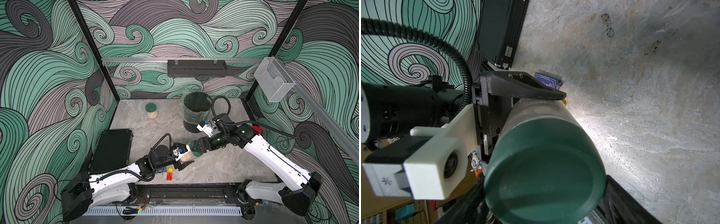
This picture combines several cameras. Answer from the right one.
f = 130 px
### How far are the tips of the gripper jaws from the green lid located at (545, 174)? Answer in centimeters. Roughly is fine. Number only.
3

